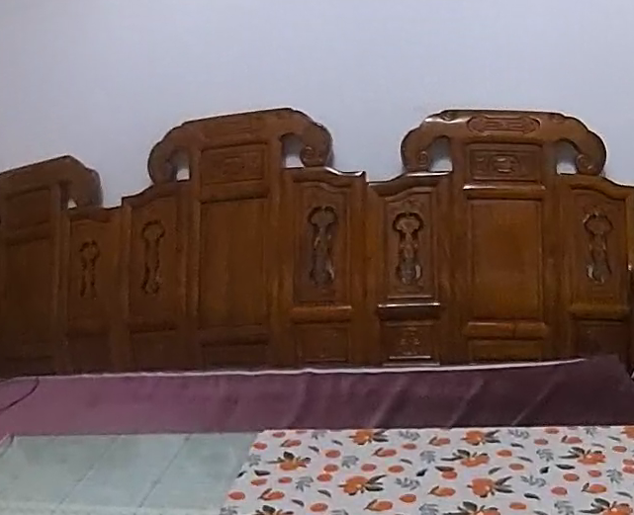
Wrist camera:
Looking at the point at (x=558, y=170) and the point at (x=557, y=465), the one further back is the point at (x=558, y=170).
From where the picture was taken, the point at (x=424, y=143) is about 1.5 m away.
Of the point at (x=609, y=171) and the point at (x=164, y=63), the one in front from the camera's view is the point at (x=609, y=171).
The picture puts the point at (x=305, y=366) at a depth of 1.6 m.
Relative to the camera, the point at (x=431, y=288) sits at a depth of 1.5 m.
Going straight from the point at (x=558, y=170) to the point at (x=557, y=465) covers 1.0 m.
